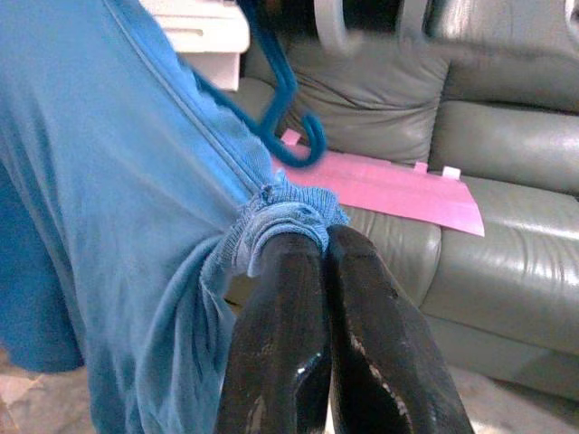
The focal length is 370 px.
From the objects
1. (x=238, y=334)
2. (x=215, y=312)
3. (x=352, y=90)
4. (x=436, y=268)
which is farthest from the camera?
(x=352, y=90)

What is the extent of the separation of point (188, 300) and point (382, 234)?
0.700 m

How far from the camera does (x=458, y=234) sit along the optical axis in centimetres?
77.8

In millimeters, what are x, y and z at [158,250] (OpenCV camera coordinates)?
(-54, 14, 146)

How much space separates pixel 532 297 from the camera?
73.0 cm

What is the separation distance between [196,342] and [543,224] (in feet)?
3.219

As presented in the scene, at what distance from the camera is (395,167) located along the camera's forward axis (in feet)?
3.512

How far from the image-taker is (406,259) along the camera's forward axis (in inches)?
30.41

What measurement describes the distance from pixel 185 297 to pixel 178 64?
89 mm

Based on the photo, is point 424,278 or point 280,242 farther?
point 424,278

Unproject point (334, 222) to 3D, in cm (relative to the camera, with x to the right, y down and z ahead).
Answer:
(1.1, 0.2, 9.7)

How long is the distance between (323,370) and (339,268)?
0.022m

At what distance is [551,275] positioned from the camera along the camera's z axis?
2.428ft

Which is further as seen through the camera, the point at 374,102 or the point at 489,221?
the point at 374,102

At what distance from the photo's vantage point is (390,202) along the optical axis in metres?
0.859

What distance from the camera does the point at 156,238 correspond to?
14.7 cm

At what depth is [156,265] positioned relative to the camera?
0.481 ft

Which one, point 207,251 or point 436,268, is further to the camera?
point 436,268

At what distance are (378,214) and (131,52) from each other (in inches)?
28.34

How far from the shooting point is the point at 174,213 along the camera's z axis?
139 millimetres

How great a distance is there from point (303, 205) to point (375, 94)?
1.126 m

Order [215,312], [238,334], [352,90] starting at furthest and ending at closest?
1. [352,90]
2. [215,312]
3. [238,334]

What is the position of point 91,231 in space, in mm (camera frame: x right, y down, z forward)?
(-108, 9, 195)
